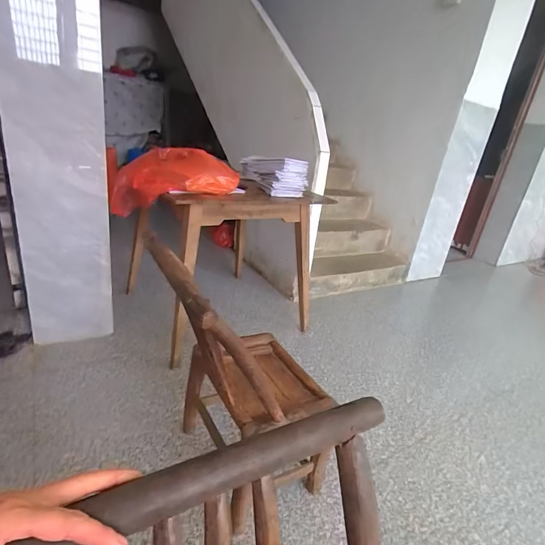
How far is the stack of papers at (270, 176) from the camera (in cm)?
142.8
